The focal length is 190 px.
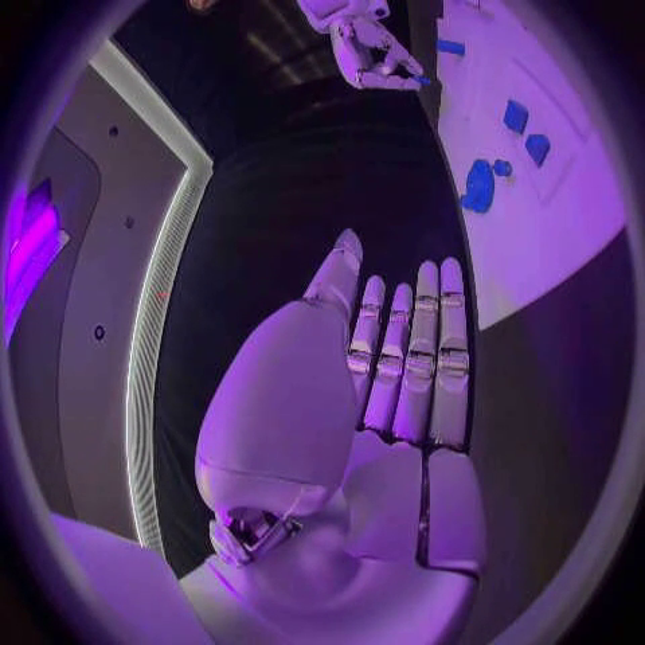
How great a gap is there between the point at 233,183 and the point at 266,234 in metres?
0.618

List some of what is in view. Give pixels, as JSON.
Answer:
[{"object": "task board", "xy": [565, 229]}]

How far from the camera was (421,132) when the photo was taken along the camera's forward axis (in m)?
0.646

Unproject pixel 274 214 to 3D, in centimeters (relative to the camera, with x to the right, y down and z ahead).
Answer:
(-24.0, -41.8, 81.1)

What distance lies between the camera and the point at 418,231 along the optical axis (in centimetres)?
56.9

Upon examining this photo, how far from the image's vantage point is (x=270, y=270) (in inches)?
29.37

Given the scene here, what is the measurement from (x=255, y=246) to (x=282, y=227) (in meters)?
0.154

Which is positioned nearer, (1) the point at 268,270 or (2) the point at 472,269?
(2) the point at 472,269

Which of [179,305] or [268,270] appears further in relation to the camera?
[179,305]

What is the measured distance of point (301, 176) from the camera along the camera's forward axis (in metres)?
0.807

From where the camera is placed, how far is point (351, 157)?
733 mm

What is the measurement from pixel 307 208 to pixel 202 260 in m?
0.729

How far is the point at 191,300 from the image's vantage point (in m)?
0.927

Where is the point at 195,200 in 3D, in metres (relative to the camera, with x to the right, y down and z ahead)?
(-1.056, -0.790, 1.147)

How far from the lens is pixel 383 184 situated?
0.650 metres

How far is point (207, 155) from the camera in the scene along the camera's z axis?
1186 millimetres

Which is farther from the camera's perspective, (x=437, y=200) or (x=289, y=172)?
(x=289, y=172)

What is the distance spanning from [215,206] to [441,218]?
134.8 cm
